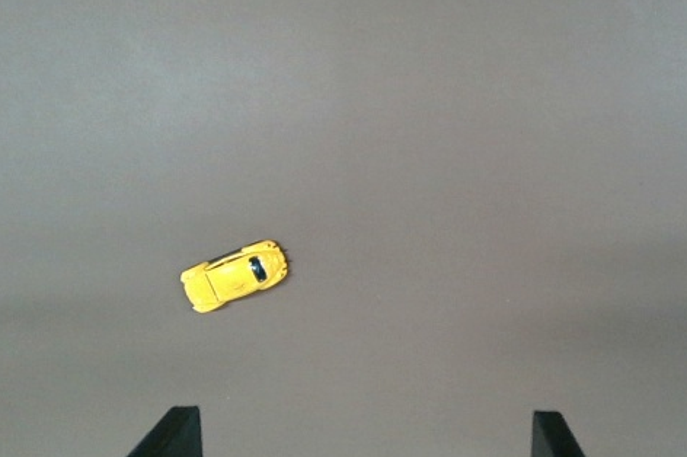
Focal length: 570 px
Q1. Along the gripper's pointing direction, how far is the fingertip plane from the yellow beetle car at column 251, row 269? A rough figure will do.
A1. 38 centimetres

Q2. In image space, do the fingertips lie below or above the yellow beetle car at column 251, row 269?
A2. below

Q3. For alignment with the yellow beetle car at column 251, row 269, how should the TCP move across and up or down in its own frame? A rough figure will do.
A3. left 14 centimetres, then down 3 centimetres

